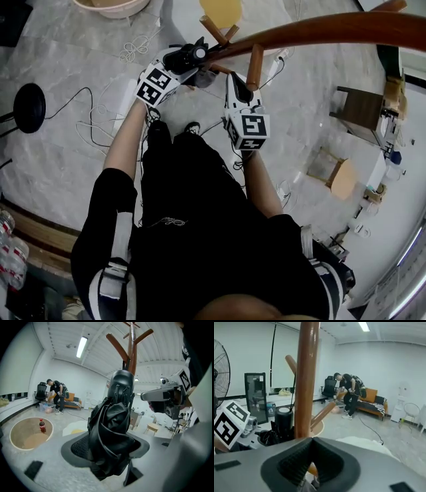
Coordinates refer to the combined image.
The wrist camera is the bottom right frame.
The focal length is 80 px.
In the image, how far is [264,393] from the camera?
137.0cm

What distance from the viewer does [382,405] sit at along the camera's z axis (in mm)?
2470

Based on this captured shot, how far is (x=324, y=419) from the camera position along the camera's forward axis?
2.17m

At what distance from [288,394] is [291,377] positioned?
1.945 ft

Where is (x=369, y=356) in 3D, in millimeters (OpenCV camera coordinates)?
(1938, -1879, 2539)

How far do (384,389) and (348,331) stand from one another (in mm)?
2514

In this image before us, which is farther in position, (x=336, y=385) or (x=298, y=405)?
(x=336, y=385)

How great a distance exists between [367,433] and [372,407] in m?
1.06

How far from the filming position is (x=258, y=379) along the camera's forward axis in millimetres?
1191

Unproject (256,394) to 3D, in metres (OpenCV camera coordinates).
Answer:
(-1.185, -0.196, 1.264)

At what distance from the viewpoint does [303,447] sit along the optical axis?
9.3cm

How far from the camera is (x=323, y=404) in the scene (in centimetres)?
325.0

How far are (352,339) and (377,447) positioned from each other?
12.247 ft

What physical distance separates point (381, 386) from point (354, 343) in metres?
2.07

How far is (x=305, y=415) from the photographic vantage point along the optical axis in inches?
5.37

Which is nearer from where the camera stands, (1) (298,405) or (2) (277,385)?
(1) (298,405)

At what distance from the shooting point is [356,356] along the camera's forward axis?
284.2cm

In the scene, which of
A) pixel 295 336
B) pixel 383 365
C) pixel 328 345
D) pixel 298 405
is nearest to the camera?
pixel 298 405

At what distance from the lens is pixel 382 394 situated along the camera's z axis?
8.554ft

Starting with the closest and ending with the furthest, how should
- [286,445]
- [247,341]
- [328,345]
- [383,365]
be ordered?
1. [286,445]
2. [247,341]
3. [383,365]
4. [328,345]

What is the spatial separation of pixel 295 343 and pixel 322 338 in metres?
1.23

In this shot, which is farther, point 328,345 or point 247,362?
point 328,345

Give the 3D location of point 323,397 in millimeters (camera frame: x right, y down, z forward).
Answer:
(151, -437, 3662)
